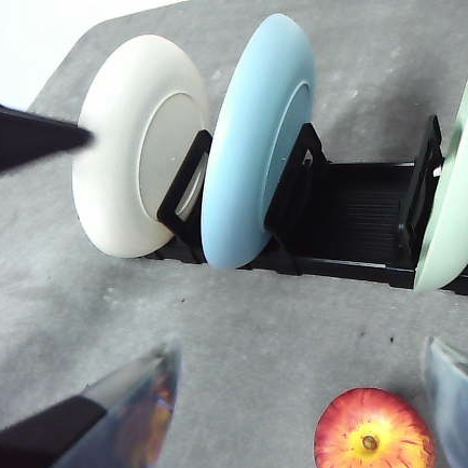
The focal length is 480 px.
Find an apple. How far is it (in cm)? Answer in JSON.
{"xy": [373, 441], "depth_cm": 27.7}
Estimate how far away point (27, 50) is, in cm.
87.7
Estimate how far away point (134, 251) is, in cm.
46.1
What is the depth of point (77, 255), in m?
0.590
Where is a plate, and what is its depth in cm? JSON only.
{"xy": [146, 107], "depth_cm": 40.7}
